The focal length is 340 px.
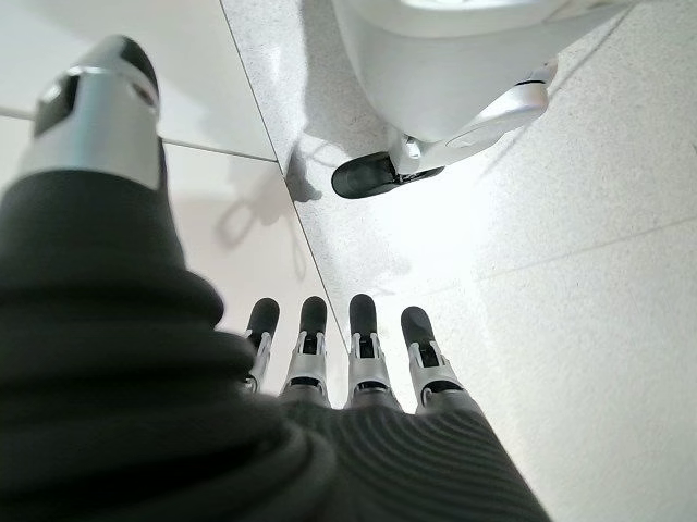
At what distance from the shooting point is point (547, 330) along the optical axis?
1.919 ft

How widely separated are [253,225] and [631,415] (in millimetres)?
724

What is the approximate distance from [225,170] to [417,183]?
0.348 meters

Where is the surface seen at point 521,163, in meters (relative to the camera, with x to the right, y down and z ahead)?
(0.306, -0.124, 0.545)

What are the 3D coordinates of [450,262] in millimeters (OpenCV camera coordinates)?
(208, 34, 573)

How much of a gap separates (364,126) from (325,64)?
11.0 cm

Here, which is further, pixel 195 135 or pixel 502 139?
pixel 502 139

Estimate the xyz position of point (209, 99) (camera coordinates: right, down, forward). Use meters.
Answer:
(-0.106, -0.131, 0.316)

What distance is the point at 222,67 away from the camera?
0.377 meters

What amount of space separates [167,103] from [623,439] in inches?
33.34

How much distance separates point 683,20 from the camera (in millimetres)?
510

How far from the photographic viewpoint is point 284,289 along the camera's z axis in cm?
36.4

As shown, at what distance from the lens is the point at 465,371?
0.602 meters

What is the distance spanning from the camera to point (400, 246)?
571mm

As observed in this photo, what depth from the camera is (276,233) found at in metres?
0.393

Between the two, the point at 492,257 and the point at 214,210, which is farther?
the point at 492,257

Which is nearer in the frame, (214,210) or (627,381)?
(214,210)

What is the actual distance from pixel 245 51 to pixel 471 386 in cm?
66.3

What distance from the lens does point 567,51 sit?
0.525 m

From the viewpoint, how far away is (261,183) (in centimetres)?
39.1

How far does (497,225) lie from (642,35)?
34.2 centimetres
